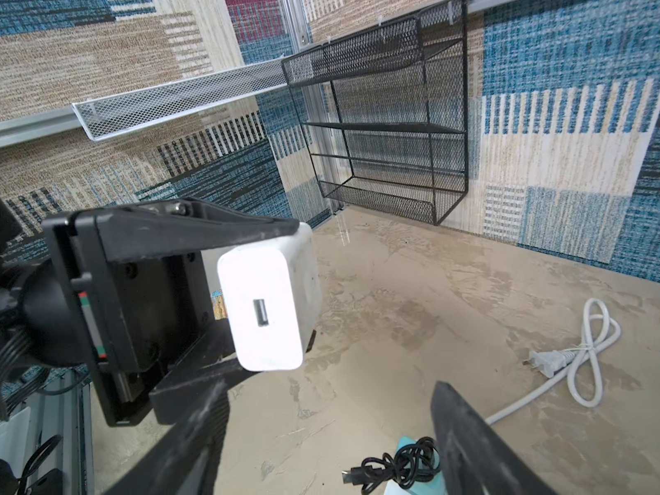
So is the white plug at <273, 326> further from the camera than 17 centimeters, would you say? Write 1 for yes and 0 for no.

0

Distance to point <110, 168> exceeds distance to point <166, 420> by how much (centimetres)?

~38.6 centimeters

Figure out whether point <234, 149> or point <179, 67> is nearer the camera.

Point <179, 67>

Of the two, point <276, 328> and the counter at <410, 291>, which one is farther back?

The counter at <410, 291>

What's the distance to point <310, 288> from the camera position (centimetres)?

~14.1 centimeters

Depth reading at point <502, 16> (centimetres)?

~40.7 centimeters

